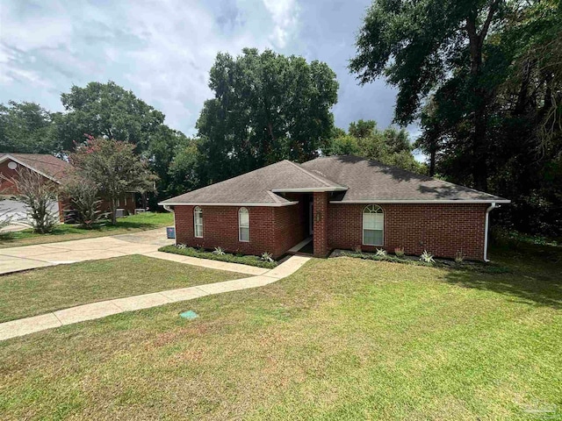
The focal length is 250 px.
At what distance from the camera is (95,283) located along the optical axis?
7539mm

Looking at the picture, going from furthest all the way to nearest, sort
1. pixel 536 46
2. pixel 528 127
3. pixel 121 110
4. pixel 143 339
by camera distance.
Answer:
pixel 121 110, pixel 528 127, pixel 536 46, pixel 143 339

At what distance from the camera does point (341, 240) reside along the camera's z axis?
473 inches

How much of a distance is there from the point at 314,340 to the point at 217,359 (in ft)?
5.45

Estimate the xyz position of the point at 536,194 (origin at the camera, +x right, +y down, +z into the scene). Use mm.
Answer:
(15034, -957, 14656)

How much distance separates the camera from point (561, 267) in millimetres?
9859

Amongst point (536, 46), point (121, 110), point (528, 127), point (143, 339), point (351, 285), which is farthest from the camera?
point (121, 110)

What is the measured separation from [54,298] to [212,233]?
6.27m

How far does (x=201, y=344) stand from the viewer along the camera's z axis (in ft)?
14.0

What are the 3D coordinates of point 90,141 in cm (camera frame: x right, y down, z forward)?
(-1702, -614, 2216)

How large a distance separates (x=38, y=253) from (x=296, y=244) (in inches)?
489

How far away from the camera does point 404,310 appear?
5.60 meters

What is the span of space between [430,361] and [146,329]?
16.3ft

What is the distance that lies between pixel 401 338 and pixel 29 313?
306 inches

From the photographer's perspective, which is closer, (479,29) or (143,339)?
(143,339)

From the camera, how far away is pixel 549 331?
15.3 ft

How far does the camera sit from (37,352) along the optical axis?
4.06 meters

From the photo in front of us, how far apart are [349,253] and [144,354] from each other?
29.3 ft

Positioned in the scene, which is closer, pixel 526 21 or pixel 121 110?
pixel 526 21

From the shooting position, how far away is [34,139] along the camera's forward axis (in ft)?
129

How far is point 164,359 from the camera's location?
386 centimetres

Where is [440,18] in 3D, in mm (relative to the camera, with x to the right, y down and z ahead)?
(7941, -9560, 12391)

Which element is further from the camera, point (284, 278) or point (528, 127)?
point (528, 127)
